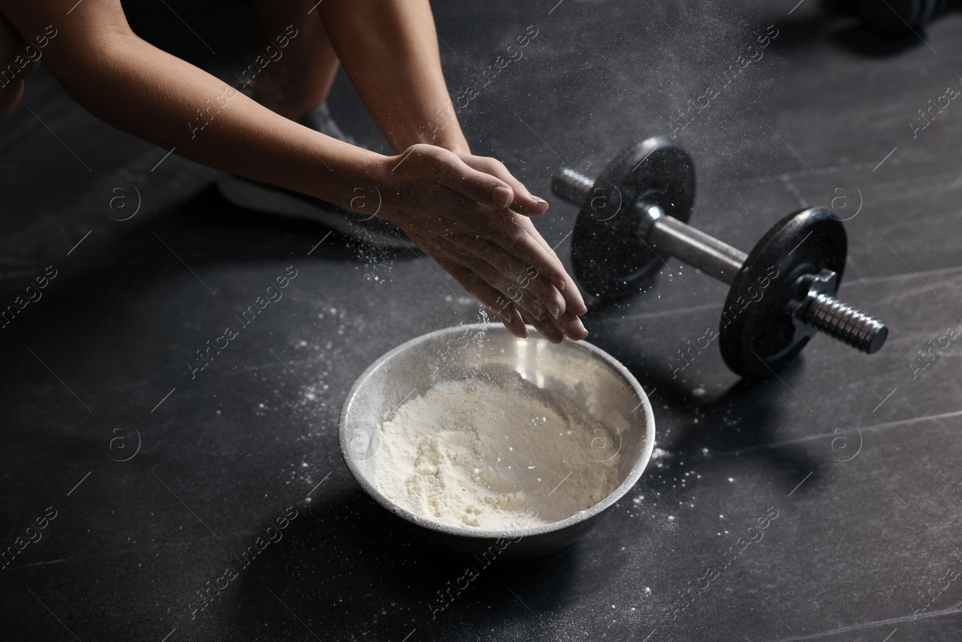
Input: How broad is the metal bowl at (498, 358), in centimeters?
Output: 23.7 centimeters
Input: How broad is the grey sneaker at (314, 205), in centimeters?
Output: 9.5 centimeters
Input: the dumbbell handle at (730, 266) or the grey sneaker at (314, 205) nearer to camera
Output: the dumbbell handle
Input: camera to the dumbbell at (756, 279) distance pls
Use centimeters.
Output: 96.7 centimeters
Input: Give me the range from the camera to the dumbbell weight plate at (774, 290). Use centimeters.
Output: 98.8 centimeters
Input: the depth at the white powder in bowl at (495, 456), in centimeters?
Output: 91.9 centimeters
